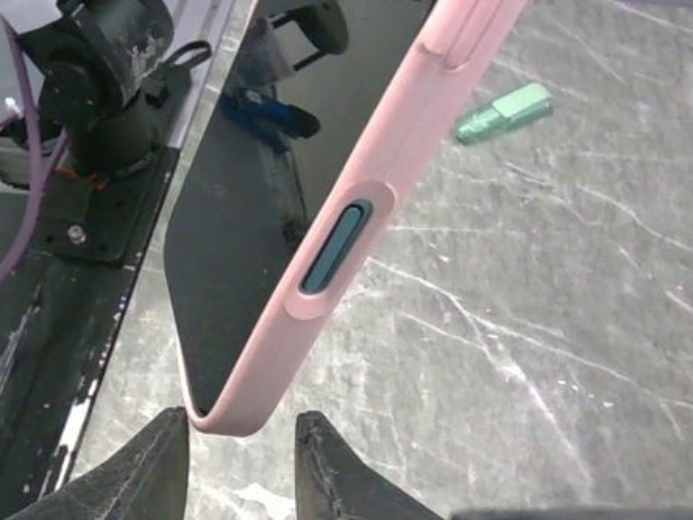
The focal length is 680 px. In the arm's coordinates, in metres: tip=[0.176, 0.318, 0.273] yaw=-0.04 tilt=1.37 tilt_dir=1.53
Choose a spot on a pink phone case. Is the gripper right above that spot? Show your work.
Pink phone case: at (483, 10)
Spot straight below the gripper: (242, 427)
Error right in the image ≈ 0.035 m
Error up in the image ≈ 0.024 m
Image right, in the arm's axes = (cos(yaw), sin(yaw)) = (cos(-0.04), sin(-0.04)) = (0.999, -0.040)
Image up, in the arm's axes = (-sin(yaw), cos(yaw)) = (0.040, 0.999)
Move = error right · image right + error up · image up = 0.035 · (0.999, -0.040) + 0.024 · (0.040, 0.999) = (0.036, 0.023) m
Target = tip + move = (0.176, 0.318) + (0.036, 0.023) = (0.212, 0.341) m
Distance to move = √(0.036² + 0.023²) = 0.043 m
Lined up (within 0.02 m)? 0.043 ≥ 0.02, so no
